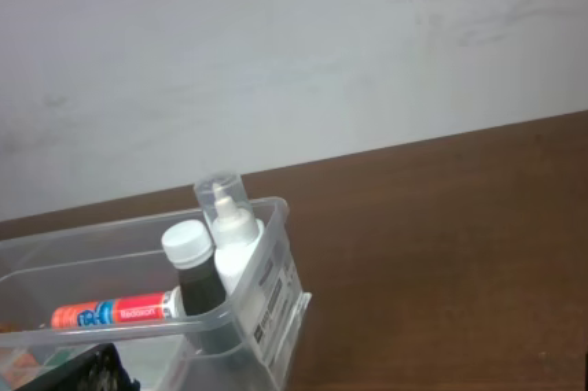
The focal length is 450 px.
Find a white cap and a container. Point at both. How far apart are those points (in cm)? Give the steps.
White cap: at (186, 240), depth ≈ 28.4 cm
Container: at (28, 275), depth ≈ 42.7 cm
Gap across the image ≈ 20.7 cm
Depth gap = 42.7 − 28.4 = 14.3 cm
Straight-line distance = √(gap across the image² + depth gap²) = √(20.7² + 14.3²) = 25.2 cm
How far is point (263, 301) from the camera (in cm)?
27.8
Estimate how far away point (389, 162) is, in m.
0.570
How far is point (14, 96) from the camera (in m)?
0.663
